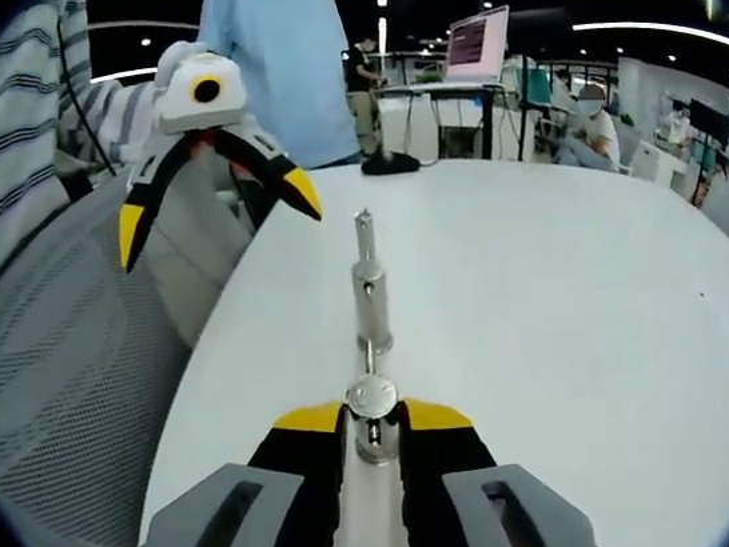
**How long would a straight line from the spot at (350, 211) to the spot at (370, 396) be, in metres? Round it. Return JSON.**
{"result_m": 0.31}

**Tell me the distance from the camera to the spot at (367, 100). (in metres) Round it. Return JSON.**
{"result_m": 3.09}

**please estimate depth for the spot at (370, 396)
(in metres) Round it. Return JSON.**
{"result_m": 0.10}

